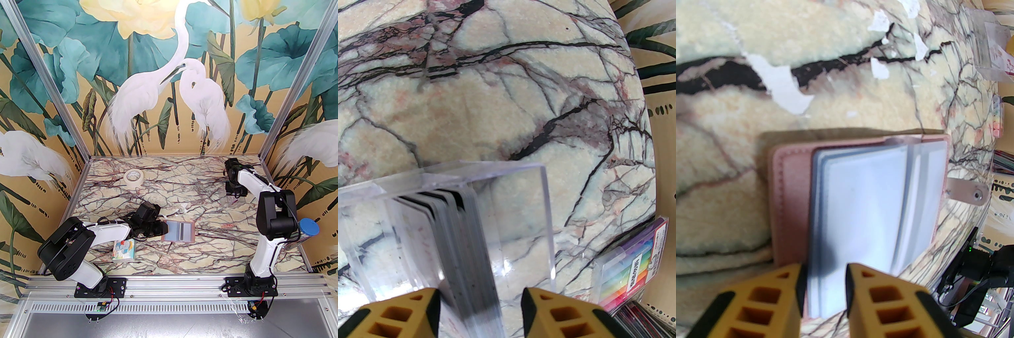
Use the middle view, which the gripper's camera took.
(1) lateral/vertical alignment correction for the credit cards @ (471, 248)
I need it in cm. A rough figure will do.
Solution: Jog 1 centimeter left and 2 centimeters up.
